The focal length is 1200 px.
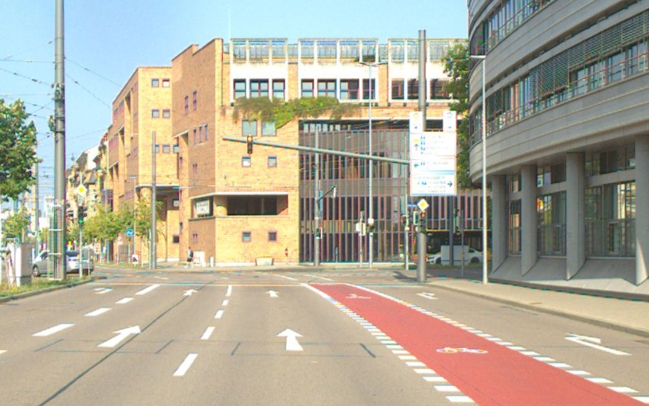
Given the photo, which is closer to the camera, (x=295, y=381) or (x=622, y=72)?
(x=295, y=381)

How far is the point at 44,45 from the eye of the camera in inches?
1877

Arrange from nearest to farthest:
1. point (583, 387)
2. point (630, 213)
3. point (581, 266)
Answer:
point (583, 387), point (630, 213), point (581, 266)

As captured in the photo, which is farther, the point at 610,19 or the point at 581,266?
the point at 581,266

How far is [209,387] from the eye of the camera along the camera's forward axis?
13.2 meters

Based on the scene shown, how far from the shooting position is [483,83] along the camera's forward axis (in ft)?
158

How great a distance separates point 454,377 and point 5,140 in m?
25.5

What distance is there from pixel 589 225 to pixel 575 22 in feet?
21.2

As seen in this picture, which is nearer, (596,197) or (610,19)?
(610,19)

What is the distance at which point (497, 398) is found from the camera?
12509mm

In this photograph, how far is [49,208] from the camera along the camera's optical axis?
154 feet

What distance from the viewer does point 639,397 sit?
12.7 m

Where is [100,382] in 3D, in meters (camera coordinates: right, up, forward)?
(-2.51, -1.92, 13.41)

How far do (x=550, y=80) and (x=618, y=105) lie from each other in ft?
20.9

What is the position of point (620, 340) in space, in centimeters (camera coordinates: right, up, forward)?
(529, -234, 2138)

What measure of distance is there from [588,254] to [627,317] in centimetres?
1321

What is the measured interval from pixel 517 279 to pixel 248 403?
1351 inches

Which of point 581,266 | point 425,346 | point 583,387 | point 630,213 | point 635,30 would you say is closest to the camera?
point 583,387

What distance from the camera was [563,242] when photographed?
139 feet

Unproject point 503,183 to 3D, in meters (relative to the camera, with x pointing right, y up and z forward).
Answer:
(7.56, 0.79, 50.82)

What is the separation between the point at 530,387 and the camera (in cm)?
1355

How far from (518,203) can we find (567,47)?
12.8 m

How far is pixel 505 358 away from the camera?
685 inches
